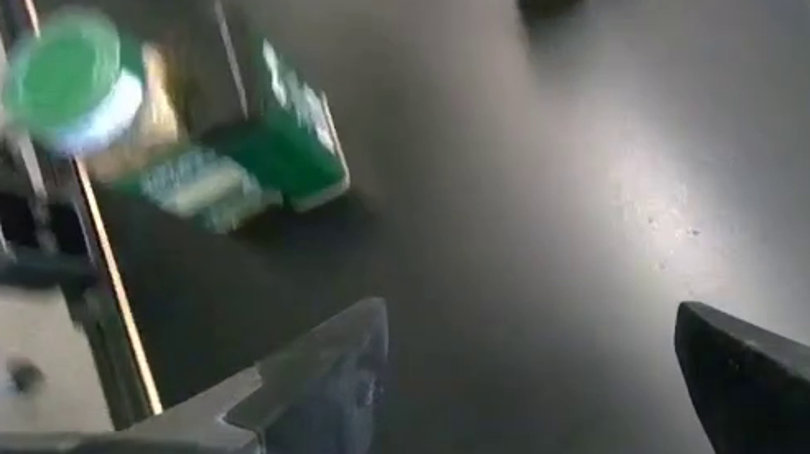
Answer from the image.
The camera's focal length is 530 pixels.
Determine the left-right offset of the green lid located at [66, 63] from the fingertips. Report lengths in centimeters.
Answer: Left by 15.9 centimeters.
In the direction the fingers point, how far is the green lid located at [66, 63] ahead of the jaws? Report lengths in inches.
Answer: Approximately 3.9 inches.
